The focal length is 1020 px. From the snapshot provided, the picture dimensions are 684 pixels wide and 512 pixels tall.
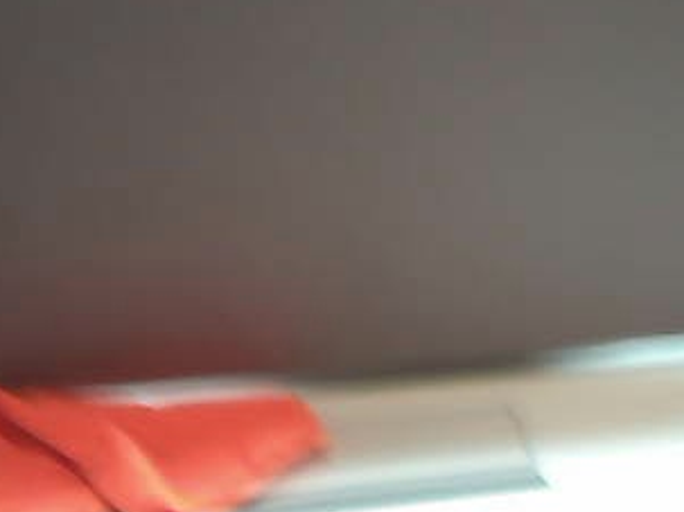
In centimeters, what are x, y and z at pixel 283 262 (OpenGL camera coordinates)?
(-4.0, -0.5, -72.0)

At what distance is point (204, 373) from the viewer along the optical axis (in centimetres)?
75.8

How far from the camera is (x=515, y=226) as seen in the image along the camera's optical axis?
0.728 metres

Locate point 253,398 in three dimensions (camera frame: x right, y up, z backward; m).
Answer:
(-0.063, -0.103, -0.753)

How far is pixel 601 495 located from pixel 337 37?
1.136ft

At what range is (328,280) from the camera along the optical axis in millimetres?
732

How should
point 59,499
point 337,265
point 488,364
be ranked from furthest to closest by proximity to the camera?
1. point 488,364
2. point 337,265
3. point 59,499

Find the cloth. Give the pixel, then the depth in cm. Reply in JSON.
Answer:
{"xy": [71, 463], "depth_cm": 70.0}

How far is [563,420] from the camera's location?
0.749 meters

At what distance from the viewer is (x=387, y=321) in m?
0.753

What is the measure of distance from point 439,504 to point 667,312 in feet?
0.820

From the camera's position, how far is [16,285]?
706 mm

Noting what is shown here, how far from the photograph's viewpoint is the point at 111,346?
0.737 metres

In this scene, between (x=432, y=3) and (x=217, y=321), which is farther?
(x=217, y=321)

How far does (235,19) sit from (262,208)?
0.420 feet

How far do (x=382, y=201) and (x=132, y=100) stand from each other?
0.571ft

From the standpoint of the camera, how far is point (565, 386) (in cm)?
79.2

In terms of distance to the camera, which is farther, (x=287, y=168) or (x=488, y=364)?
(x=488, y=364)
